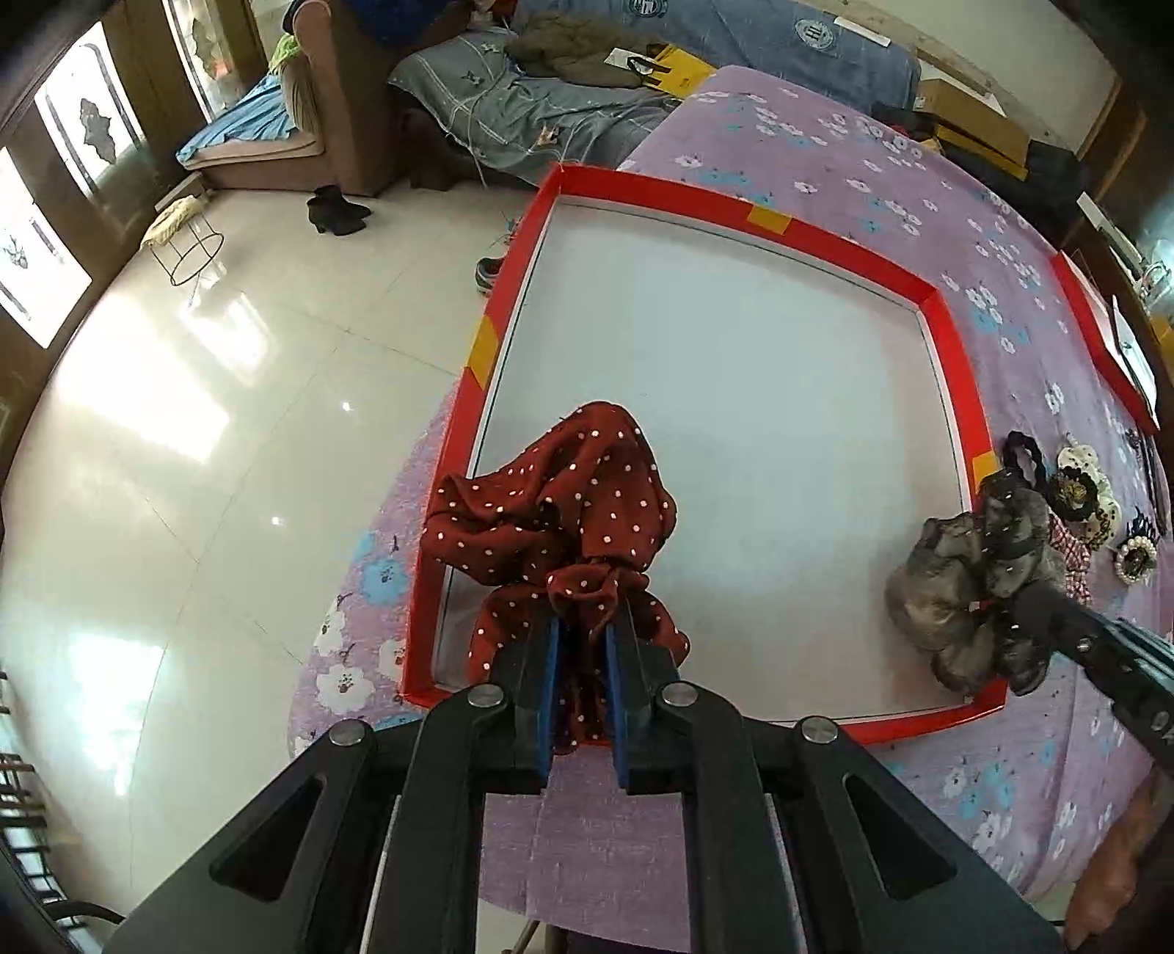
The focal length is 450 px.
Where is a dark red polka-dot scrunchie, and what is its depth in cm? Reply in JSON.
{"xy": [569, 528], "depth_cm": 12.0}
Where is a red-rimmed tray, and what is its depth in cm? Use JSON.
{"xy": [588, 220], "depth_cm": 22.1}
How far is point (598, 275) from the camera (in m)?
0.207
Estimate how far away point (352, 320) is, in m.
1.155
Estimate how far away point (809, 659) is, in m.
0.156
